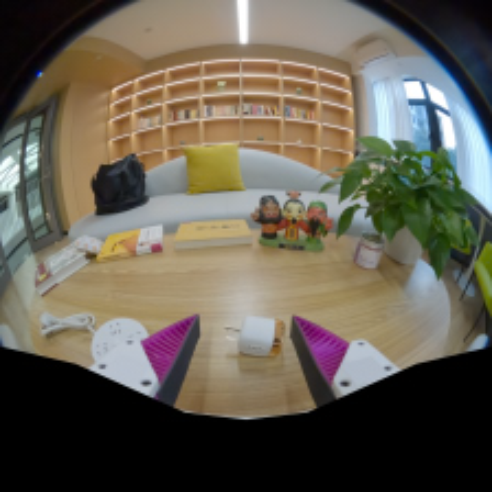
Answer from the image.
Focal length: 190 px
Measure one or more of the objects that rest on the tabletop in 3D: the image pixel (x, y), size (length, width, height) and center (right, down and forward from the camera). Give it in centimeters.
- white plastic charger: [255, 334]; [4.1, 3.2, 5.4]; [1.2, 12.0, 21.7] cm

